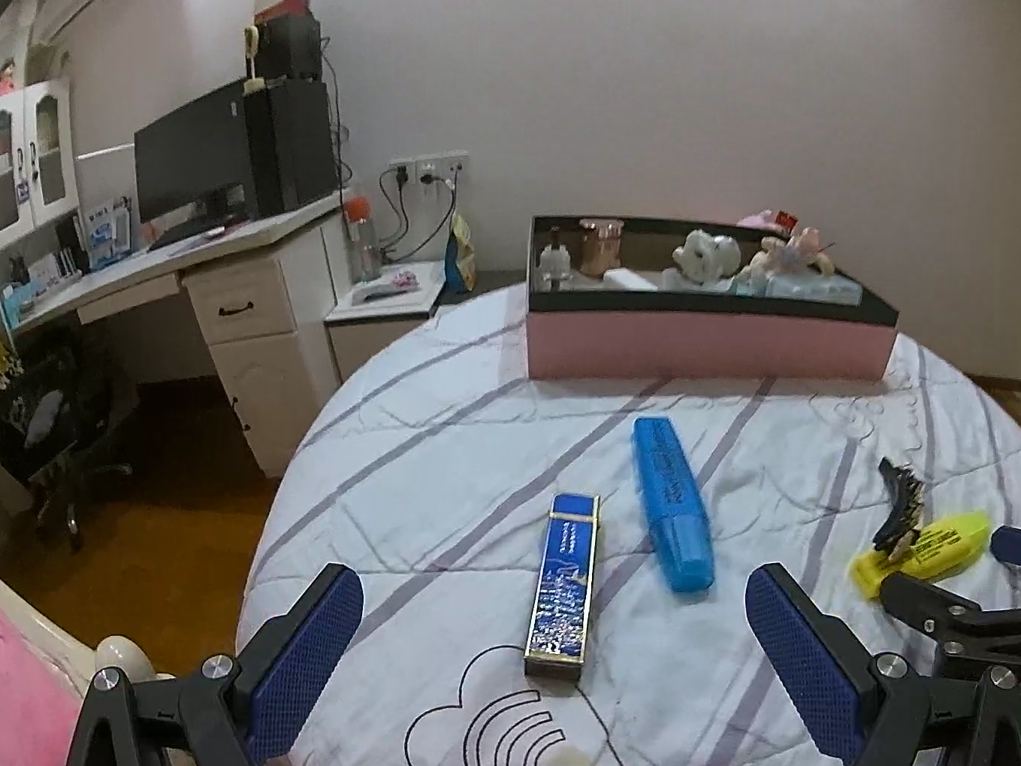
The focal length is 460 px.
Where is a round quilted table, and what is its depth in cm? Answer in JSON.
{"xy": [712, 691], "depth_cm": 13.0}
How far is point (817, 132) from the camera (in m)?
1.078
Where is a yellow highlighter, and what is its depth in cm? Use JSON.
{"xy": [930, 552], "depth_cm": 15.4}
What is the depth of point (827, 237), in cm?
130.4
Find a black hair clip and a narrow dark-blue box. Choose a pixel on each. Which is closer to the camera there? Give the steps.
Black hair clip: at (896, 499), depth ~ 17.9 cm
Narrow dark-blue box: at (563, 585), depth ~ 15.6 cm
Compare the depths: 15.6 < 17.9
Answer: narrow dark-blue box
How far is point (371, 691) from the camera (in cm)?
13.0
